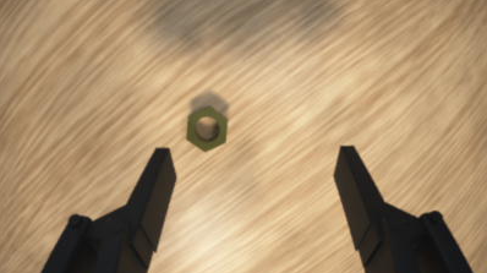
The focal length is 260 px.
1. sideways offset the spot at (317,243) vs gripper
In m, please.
Right: 0.054 m.
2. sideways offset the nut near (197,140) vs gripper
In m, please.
Left: 0.036 m.
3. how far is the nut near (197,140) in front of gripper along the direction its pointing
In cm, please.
5.7 cm.
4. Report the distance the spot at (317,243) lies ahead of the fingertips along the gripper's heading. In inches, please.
1.6 in.
